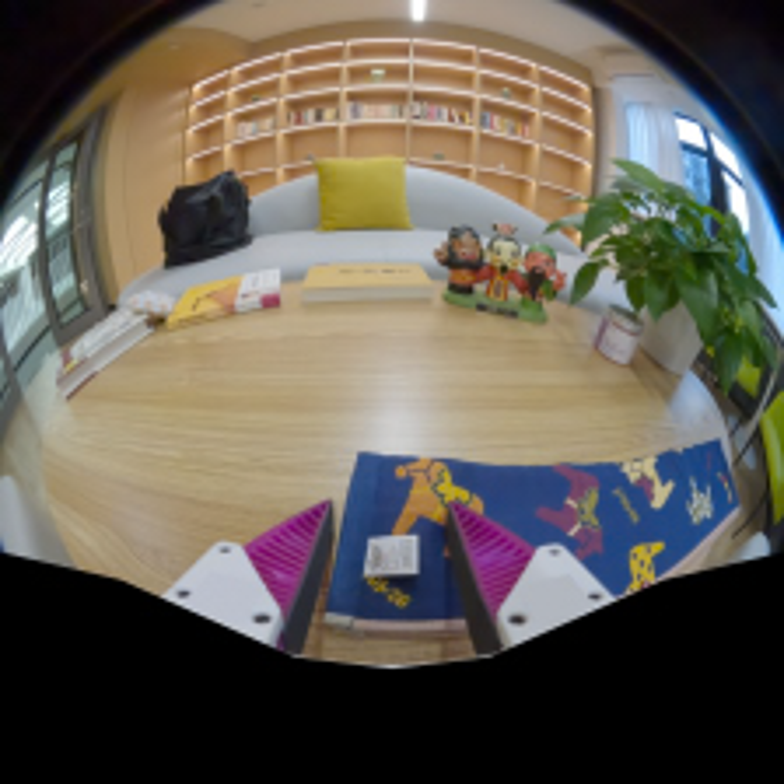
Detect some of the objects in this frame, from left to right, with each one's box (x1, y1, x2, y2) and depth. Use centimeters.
- gray sofa: [119, 168, 626, 312]; 104.5 cm
- black bag: [158, 172, 252, 266]; 80.9 cm
- yellow book: [164, 270, 280, 329]; 46.3 cm
- white book: [234, 270, 280, 312]; 47.6 cm
- yellow book: [301, 262, 434, 301]; 46.1 cm
- yellow pillow: [315, 158, 413, 231]; 110.6 cm
- blue patterned cloth: [326, 441, 738, 623]; 17.0 cm
- colorful cartoon figurine: [434, 224, 483, 308]; 42.1 cm
- colorful cartoon figurine: [476, 224, 522, 318]; 40.8 cm
- colorful cartoon figurine: [518, 242, 567, 322]; 41.2 cm
- white tin can: [595, 304, 644, 364]; 35.0 cm

